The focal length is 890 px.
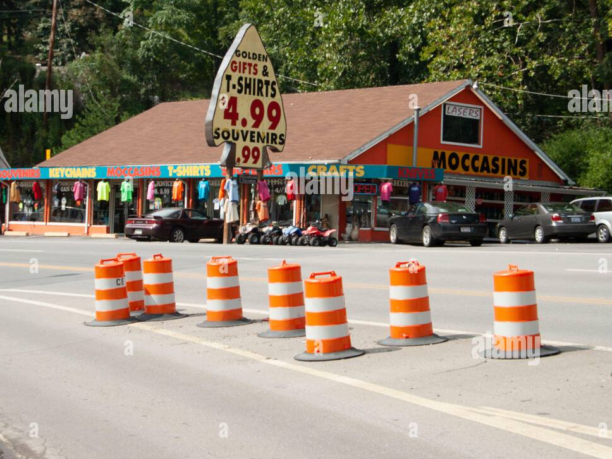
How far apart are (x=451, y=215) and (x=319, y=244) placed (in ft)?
15.7

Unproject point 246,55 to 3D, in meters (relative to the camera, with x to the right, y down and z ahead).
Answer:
(-1.35, -3.97, 20.24)

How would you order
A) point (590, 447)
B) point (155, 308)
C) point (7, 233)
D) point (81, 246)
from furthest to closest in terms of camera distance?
point (7, 233) → point (81, 246) → point (155, 308) → point (590, 447)

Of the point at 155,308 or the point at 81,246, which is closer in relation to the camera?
the point at 155,308

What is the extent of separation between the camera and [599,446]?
257 inches

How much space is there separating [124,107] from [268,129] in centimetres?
4620

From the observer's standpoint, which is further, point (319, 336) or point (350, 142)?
point (350, 142)

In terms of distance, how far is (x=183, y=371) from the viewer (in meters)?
10.2

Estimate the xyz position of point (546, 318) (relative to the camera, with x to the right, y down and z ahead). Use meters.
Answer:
(3.35, 1.25, 12.37)

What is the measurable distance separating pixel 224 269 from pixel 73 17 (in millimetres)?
60230

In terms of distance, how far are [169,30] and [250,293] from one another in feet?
159

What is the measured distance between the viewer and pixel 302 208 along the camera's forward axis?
117 ft

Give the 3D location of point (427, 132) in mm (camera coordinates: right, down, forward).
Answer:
(5285, -4214, 38481)

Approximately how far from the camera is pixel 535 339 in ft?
32.0

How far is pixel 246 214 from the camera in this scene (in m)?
38.0

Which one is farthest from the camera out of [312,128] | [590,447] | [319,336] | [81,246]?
[312,128]

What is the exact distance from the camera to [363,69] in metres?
53.1

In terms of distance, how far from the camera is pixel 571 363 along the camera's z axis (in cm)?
944

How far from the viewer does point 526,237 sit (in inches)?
1367

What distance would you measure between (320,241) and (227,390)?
22.5m

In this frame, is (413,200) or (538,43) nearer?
(413,200)

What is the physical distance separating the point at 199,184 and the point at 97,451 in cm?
3187

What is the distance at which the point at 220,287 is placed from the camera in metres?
13.0
